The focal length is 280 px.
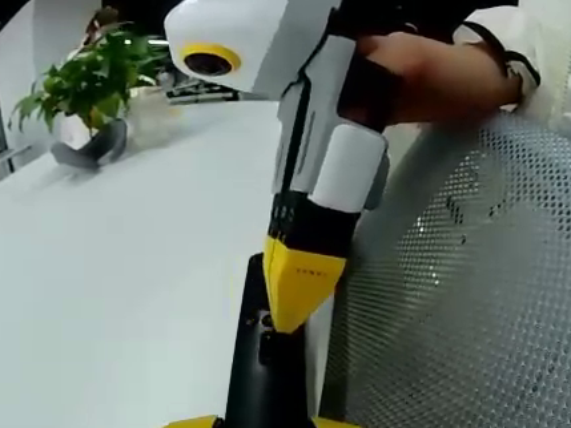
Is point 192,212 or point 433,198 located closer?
point 433,198

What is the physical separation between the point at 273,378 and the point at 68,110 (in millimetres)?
674

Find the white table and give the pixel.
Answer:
(53, 282)

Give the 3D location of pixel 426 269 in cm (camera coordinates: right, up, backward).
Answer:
(7.9, -2.7, -14.0)

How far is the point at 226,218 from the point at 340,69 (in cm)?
21.3

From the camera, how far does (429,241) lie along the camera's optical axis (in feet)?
0.49

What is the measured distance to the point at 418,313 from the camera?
0.13m

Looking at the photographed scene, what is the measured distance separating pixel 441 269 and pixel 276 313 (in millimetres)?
89

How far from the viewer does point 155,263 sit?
213mm

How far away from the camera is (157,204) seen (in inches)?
12.35

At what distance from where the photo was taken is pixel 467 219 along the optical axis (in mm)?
126

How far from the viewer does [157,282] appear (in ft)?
0.64

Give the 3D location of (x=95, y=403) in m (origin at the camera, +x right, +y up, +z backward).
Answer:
(-0.106, -0.098, -0.102)

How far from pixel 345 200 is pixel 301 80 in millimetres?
65

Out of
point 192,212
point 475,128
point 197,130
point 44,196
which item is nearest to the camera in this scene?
point 475,128

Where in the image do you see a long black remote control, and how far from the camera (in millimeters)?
(256, 395), 107 millimeters

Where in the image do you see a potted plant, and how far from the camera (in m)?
[91,89], 0.466 m

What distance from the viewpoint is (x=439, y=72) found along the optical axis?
0.373 feet

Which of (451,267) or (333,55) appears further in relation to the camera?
(451,267)

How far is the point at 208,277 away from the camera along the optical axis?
7.91 inches
